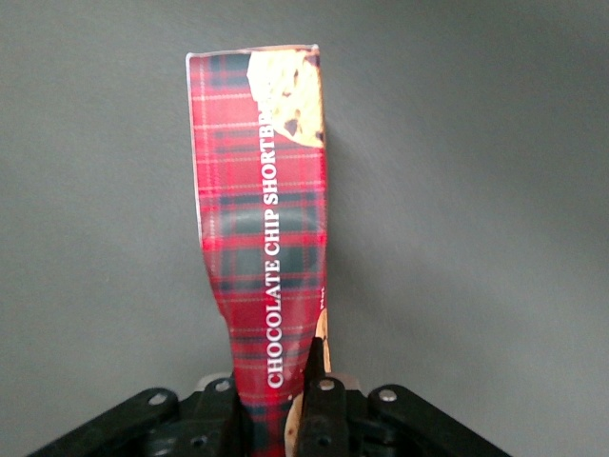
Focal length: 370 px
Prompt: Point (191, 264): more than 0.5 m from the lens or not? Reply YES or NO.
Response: NO

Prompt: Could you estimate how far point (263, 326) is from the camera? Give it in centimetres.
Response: 10.6 cm

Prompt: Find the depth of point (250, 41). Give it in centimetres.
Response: 19.1 cm

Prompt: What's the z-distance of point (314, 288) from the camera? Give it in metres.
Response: 0.106 m

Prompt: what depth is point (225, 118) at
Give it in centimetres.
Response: 10.1 cm

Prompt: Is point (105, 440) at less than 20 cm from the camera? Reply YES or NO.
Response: YES

